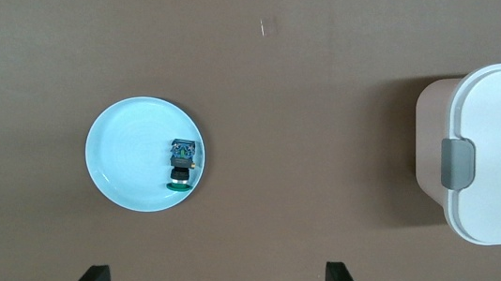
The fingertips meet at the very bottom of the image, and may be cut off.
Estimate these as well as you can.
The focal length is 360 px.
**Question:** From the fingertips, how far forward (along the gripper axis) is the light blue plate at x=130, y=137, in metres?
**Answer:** 0.416 m or so.

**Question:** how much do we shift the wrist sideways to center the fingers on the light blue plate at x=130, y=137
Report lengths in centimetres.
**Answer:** 16.9 cm left to line up with the light blue plate at x=130, y=137.

